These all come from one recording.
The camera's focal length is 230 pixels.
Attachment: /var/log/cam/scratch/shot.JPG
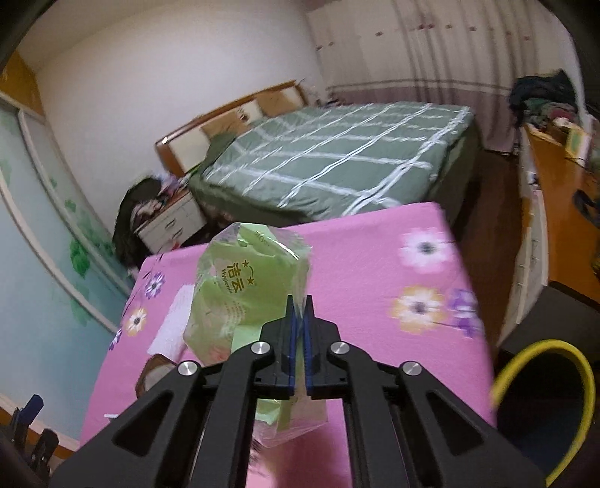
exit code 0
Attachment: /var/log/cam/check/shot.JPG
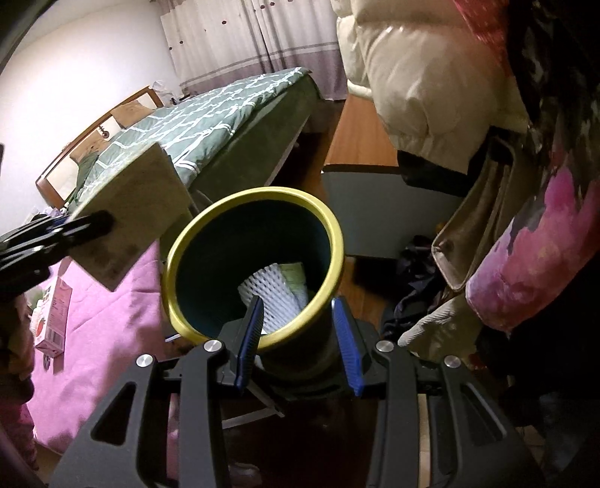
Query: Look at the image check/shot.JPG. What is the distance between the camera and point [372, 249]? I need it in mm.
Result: about 740 millimetres
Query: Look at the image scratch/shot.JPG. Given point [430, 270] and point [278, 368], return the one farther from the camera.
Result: point [430, 270]
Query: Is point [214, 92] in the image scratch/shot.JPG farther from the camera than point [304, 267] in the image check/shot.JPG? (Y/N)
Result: Y
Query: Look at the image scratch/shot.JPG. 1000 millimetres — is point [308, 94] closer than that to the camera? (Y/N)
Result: N
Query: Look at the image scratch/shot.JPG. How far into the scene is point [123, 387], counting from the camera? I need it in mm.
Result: about 250 millimetres
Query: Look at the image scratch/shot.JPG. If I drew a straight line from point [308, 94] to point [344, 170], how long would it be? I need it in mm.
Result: about 2448 millimetres
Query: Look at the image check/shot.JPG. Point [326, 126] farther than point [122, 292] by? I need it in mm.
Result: about 1843 millimetres
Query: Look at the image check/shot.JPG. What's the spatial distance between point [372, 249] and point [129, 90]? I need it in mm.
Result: about 3267 millimetres
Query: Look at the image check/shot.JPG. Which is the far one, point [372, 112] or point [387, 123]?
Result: point [372, 112]
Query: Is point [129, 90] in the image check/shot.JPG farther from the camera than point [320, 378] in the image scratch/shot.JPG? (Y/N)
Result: Y
